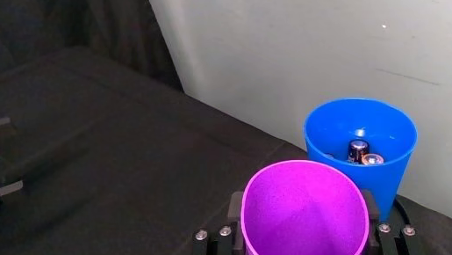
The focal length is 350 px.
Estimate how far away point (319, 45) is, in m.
0.72
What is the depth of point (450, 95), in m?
0.60
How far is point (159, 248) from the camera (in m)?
0.34
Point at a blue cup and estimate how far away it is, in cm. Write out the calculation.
Pixel: (325, 135)
Opposite edges: (321, 105), (402, 174)
Apparent size = sqrt((402 - 321)**2 + (174 - 105)**2) = 106 px
Actual size ~ 6.5 cm
Distance from the camera = focal length * actual size / apparent size = 350 * 6.5 / 106 = 21.5 cm
